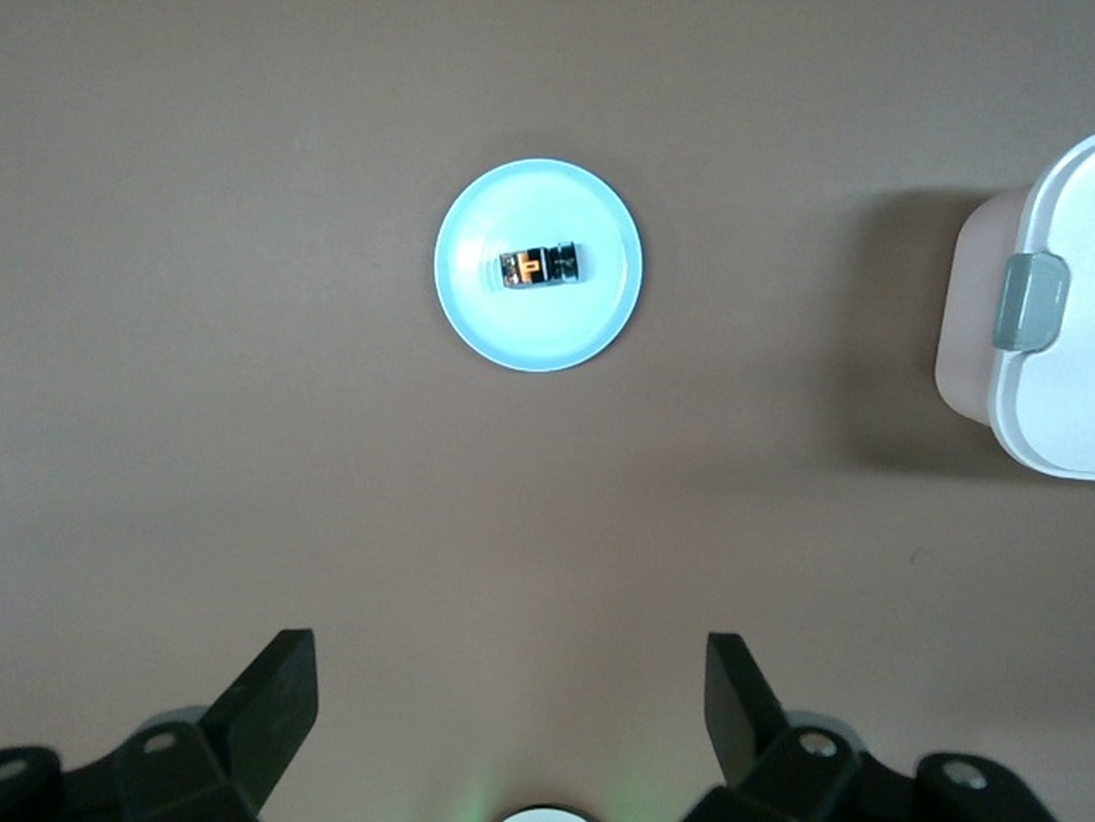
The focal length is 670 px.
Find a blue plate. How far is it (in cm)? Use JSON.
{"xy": [531, 204], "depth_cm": 58.9}
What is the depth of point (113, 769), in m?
0.100
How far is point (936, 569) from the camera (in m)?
0.639
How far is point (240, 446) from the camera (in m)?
0.649
